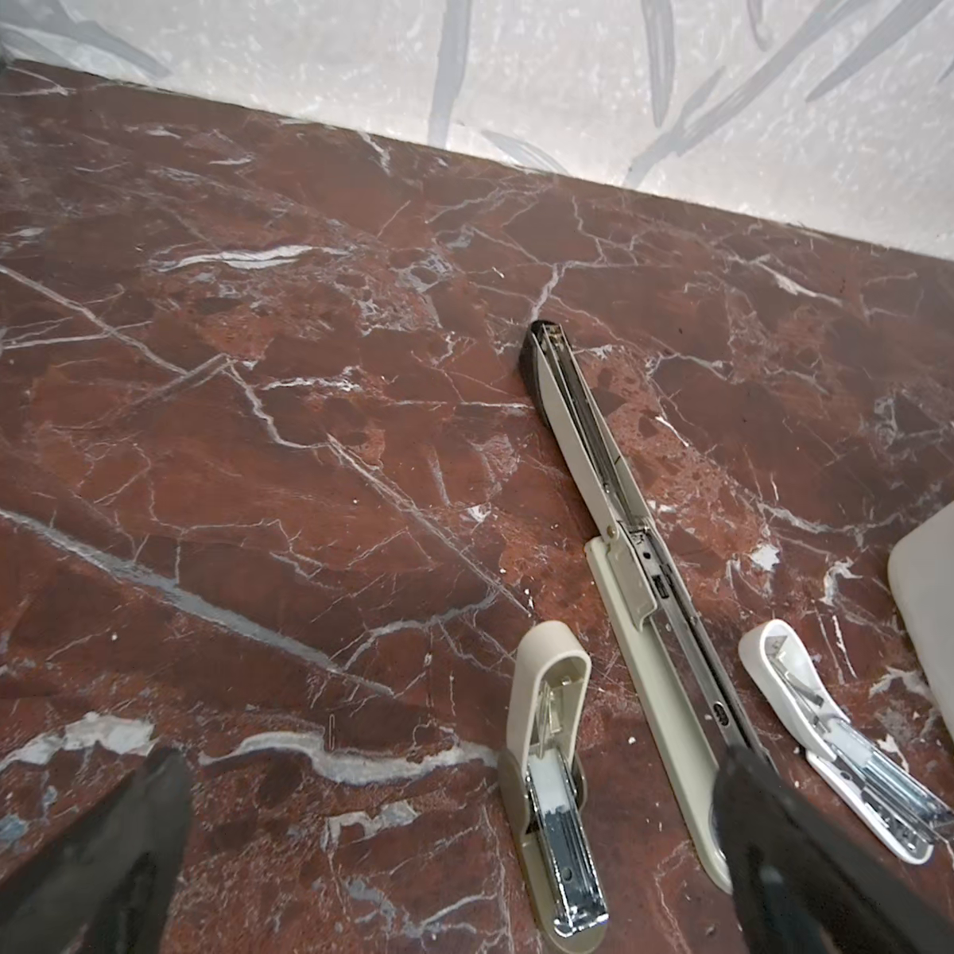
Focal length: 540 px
- Pushing it away from the image centre, which direction does the long beige open stapler at pixel x=621, y=529 go: left or right?
- right
- If the image centre were the origin and the x-axis pointed right, would the long beige open stapler at pixel x=621, y=529's x value be negative or positive?
- positive
